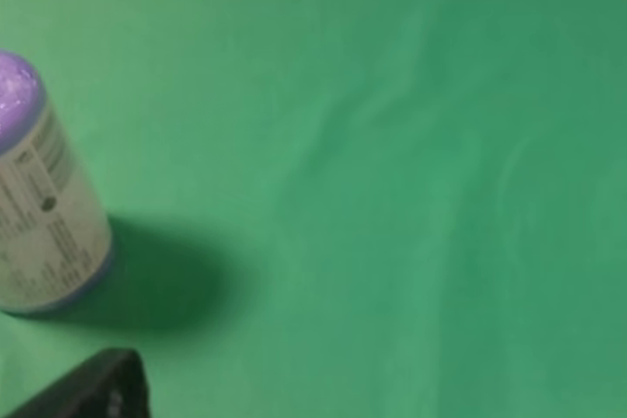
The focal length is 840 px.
the can near (35, 195) offset from gripper (L/R): left: 167 millimetres
the can near (35, 195) z-depth: 345 millimetres
